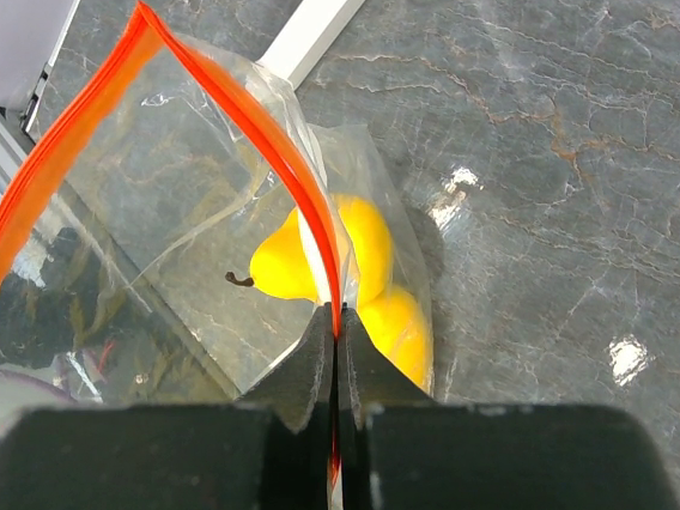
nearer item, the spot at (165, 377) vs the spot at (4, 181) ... The spot at (165, 377).
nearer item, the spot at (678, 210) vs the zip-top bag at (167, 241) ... The spot at (678, 210).
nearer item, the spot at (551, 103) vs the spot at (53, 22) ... The spot at (551, 103).
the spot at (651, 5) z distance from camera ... 0.256 meters.
